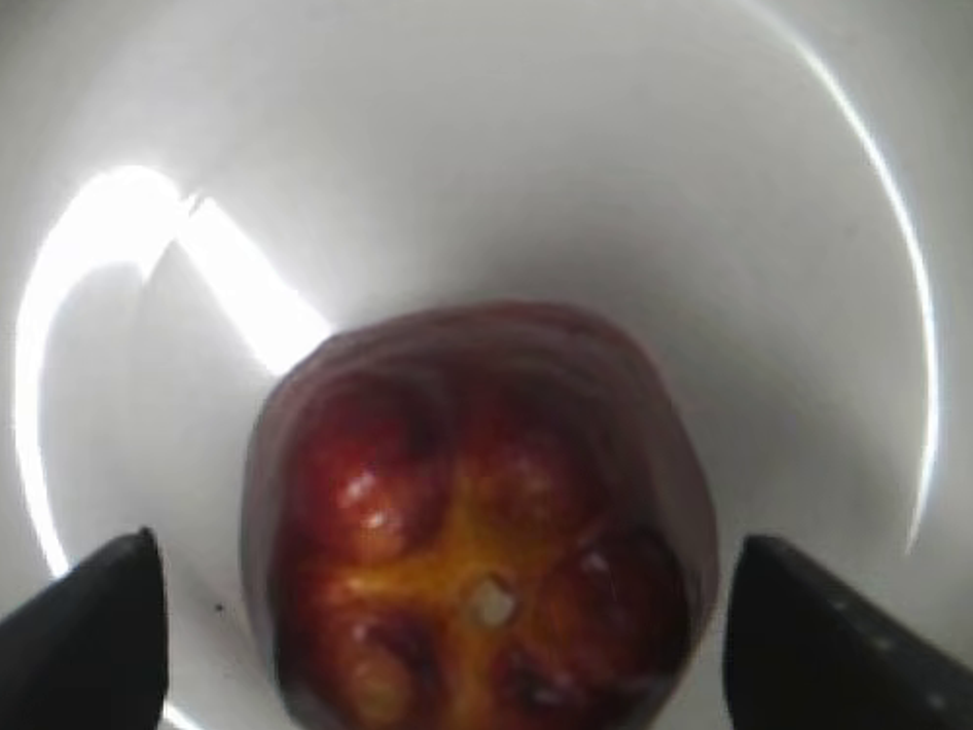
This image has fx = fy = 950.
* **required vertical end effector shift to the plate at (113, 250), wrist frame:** Up: 28 mm.
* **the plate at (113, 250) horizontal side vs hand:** Left.
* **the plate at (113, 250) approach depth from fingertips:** 67 mm.
